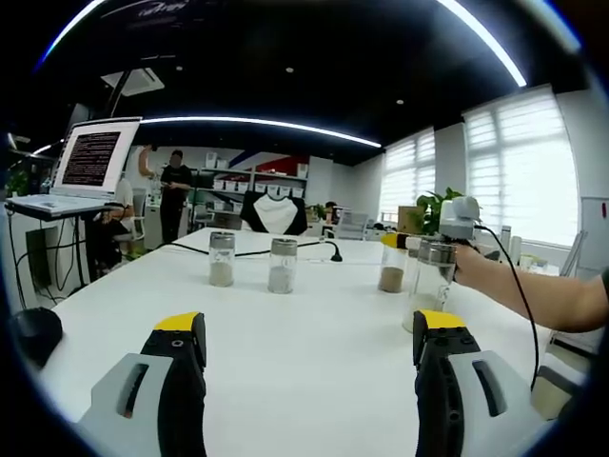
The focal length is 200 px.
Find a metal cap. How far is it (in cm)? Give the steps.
Position in the image: (282, 247)
Endpoints: (271, 246), (296, 248)
Apparent size = sqrt((296 - 271)^2 + (248 - 246)^2) = 25 px
Real size ≈ 4.0 cm
Depth = focal length * real size / apparent size = 200 * 4.0 / 25 = 32.0 cm
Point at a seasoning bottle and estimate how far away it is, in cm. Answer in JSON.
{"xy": [221, 240], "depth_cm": 30.1}
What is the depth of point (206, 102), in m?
2.695
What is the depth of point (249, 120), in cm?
315.7
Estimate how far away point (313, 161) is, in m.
5.032
